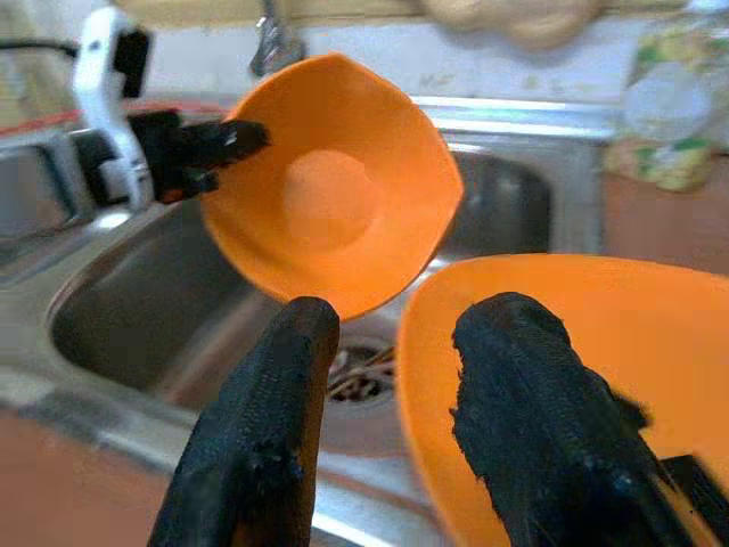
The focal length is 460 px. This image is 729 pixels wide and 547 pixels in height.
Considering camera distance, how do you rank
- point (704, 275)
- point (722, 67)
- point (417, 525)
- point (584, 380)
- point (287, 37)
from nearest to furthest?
point (584, 380) < point (417, 525) < point (704, 275) < point (722, 67) < point (287, 37)

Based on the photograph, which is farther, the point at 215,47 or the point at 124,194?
the point at 215,47

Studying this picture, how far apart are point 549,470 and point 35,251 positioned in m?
0.427

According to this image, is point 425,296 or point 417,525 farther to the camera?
point 425,296

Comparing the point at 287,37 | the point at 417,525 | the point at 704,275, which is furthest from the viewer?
the point at 287,37

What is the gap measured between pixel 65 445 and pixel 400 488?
15.6 centimetres

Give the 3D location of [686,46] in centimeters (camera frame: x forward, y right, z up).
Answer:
(33.9, 23.9, 16.5)

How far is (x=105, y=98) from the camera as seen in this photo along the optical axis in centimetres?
26.5

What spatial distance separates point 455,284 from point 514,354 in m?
0.184

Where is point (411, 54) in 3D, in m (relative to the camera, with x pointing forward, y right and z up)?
(0.545, 0.057, 0.256)

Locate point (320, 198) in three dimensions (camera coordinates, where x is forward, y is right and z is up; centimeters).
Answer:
(37.5, -3.6, 5.7)

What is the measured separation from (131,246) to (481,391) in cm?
39.6

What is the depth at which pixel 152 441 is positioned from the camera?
21.0 centimetres

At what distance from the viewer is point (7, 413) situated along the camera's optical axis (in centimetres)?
23.0

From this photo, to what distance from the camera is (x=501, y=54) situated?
506 millimetres

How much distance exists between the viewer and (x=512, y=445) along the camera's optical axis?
72mm

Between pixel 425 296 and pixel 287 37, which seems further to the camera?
pixel 287 37

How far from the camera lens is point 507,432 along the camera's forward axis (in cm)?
7.4

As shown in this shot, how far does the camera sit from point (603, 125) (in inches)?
18.56

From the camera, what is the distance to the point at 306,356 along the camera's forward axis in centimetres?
7.6

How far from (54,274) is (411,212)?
27.9 cm

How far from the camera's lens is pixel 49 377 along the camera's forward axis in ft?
0.816

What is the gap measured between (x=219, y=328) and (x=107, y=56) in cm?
30.8
